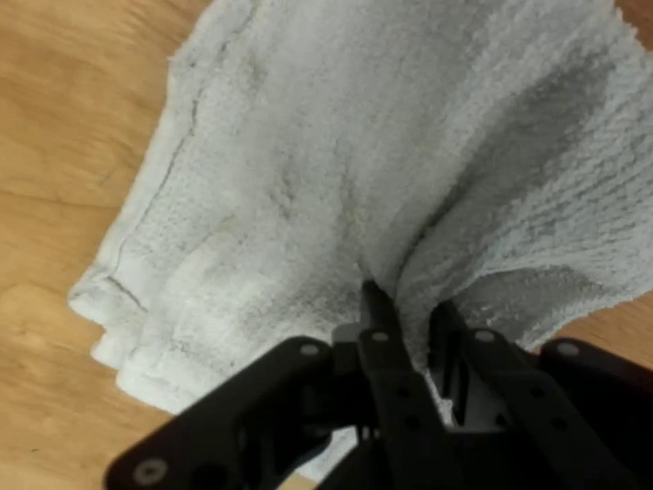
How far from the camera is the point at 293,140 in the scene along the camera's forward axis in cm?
16.2

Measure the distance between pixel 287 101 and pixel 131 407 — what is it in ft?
0.499

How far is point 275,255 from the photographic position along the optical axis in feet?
0.563

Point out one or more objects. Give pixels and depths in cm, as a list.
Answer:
- towel [284,171]: 16.5 cm

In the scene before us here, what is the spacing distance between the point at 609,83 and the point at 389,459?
0.376 feet

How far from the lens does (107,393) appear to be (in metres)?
0.217

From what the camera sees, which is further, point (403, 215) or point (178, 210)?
point (178, 210)

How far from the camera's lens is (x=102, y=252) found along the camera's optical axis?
0.602 ft

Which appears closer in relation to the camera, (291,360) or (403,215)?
(291,360)

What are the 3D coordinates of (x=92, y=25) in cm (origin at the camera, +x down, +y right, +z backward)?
(-7.0, -7.5, -15.9)

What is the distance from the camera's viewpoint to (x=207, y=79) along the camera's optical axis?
6.23 inches

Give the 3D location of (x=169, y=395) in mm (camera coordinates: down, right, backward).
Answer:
(61, -64, -201)

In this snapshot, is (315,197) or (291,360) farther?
(315,197)

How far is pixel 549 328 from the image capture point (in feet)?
0.525

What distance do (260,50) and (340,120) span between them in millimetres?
33

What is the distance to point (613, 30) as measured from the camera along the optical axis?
0.133m

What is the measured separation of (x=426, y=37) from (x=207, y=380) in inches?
5.73

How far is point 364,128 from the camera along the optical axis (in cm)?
15.5
